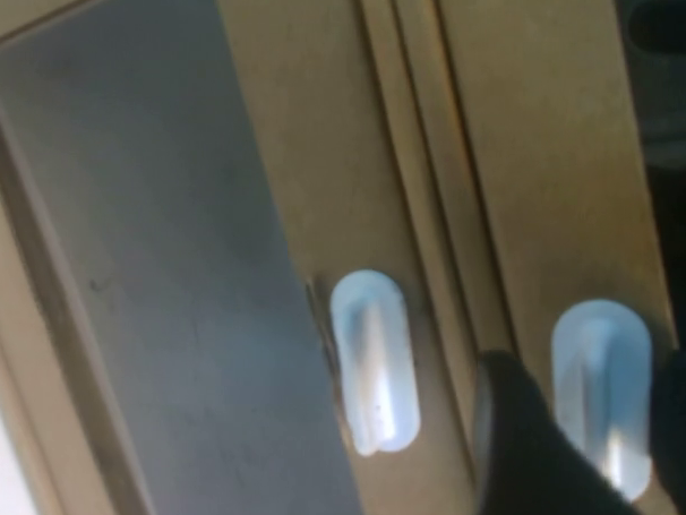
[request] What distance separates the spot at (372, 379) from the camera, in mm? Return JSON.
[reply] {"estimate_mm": 140}
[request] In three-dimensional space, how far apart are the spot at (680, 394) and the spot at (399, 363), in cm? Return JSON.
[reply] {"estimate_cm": 5}
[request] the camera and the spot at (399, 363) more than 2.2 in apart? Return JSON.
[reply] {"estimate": true}
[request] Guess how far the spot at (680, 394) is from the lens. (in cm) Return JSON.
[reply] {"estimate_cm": 11}
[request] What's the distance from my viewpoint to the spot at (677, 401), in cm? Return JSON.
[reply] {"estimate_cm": 11}
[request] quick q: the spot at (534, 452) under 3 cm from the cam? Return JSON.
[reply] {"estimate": false}
